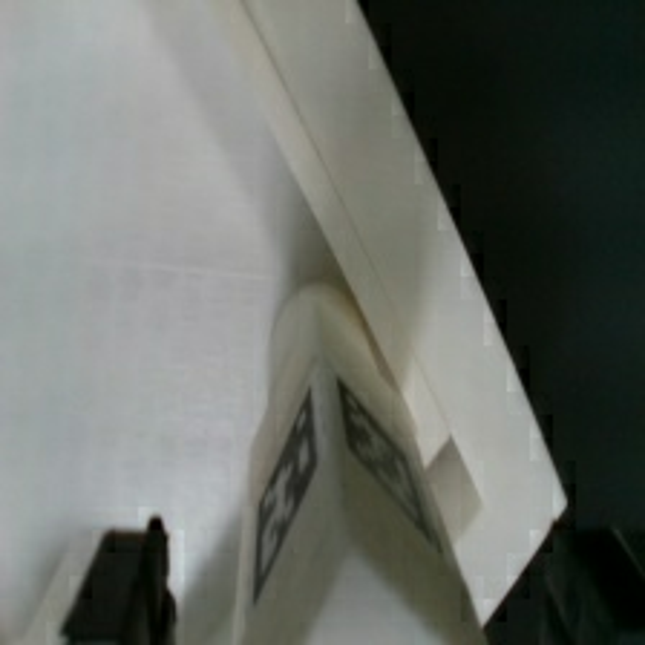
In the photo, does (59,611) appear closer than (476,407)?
No

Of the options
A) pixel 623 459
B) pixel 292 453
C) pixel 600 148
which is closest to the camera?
pixel 292 453

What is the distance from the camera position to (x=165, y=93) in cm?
12.9

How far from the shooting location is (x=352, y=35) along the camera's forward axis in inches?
4.21

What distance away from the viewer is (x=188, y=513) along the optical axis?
15.1cm

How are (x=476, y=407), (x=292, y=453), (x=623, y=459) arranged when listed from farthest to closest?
(x=623, y=459)
(x=476, y=407)
(x=292, y=453)

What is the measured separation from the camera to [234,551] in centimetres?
15.5

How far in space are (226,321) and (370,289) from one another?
0.161 ft

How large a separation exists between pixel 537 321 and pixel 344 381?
89 millimetres

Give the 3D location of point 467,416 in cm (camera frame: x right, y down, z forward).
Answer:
(3.9, 1.5, 12.7)

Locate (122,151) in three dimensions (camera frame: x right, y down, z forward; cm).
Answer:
(-5.9, -2.7, 13.1)

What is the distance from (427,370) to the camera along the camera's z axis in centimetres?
12.3

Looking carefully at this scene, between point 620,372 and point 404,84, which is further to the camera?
point 620,372

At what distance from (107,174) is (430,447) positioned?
0.334 ft

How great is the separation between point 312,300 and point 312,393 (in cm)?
4.3

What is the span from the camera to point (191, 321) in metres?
0.141

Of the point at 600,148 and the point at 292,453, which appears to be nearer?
the point at 292,453

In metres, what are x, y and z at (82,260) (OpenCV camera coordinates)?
(-0.072, -0.009, 0.134)

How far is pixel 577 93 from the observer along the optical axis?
144 mm

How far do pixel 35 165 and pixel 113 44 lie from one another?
3.0 cm

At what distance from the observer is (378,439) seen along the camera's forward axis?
93mm

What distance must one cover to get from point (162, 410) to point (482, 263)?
0.107 meters

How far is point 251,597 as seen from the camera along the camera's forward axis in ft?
0.270
